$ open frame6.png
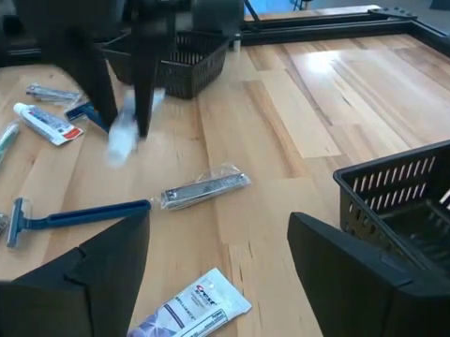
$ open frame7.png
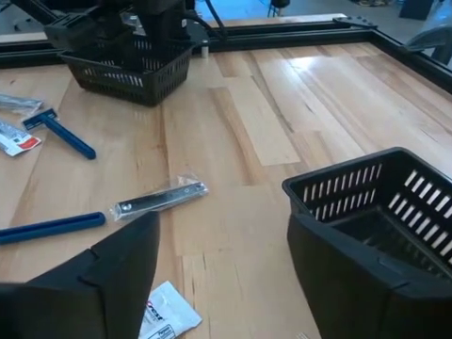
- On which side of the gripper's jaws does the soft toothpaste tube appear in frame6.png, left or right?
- Left.
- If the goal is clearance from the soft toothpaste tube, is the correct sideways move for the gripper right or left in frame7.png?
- Right.
